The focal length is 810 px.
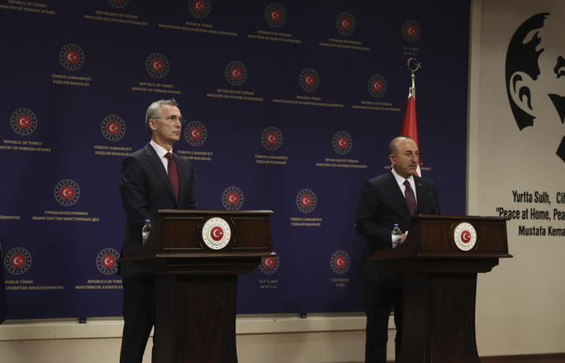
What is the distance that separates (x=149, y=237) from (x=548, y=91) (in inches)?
209

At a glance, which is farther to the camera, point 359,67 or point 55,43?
point 359,67

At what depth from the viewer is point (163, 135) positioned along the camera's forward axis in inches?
174

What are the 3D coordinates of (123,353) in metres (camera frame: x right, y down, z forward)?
(-0.85, 0.92, 4.29)

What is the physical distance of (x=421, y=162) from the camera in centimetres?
726

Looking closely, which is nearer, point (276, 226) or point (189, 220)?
point (189, 220)

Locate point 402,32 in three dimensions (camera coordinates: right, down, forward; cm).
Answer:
(107, -133, 730)

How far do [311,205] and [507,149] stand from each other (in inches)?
85.0

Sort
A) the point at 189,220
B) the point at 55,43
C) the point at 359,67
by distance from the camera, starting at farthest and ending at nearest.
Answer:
1. the point at 359,67
2. the point at 55,43
3. the point at 189,220

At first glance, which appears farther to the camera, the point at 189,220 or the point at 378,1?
the point at 378,1

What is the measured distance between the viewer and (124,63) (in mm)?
6116

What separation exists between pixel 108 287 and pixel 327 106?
240 centimetres

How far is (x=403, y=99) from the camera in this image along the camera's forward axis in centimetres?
725

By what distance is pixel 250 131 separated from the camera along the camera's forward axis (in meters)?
6.59

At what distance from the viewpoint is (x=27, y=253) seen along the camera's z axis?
5.67 metres

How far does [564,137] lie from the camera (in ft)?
26.3

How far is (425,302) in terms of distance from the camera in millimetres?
4547

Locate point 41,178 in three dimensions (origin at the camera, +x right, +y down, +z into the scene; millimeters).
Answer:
(-1737, -20, 5766)

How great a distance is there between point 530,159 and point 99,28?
168 inches

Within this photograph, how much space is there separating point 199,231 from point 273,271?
2907mm

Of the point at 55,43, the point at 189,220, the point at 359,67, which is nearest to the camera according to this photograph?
the point at 189,220

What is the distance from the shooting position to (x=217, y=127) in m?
6.45

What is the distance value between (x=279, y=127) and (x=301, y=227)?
0.85m
